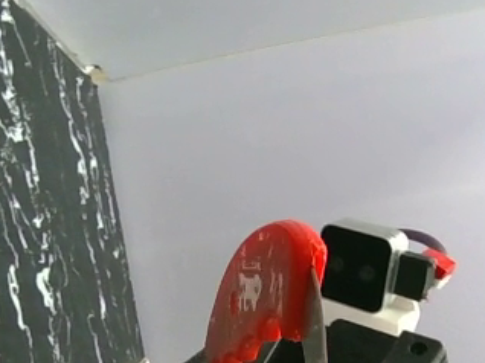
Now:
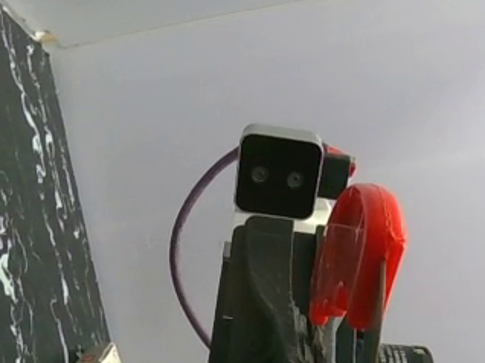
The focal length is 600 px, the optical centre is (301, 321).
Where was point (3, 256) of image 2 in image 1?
[45, 270]
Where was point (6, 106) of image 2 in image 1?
[55, 131]
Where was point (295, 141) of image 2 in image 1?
moved
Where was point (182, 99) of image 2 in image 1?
[220, 128]
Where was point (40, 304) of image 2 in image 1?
[78, 317]
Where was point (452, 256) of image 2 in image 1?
[484, 281]
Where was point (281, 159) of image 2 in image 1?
moved
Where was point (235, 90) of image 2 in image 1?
[272, 119]
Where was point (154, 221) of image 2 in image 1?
[191, 244]
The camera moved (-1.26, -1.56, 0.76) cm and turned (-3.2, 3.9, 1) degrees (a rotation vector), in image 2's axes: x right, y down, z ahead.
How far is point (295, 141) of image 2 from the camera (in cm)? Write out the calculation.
Match in image 1: it moved, so can't triangulate
Depth by eye ≈ 29.7 cm
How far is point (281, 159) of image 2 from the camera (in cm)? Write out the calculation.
Match in image 1: it moved, so can't triangulate
Depth by eye ≈ 30.0 cm
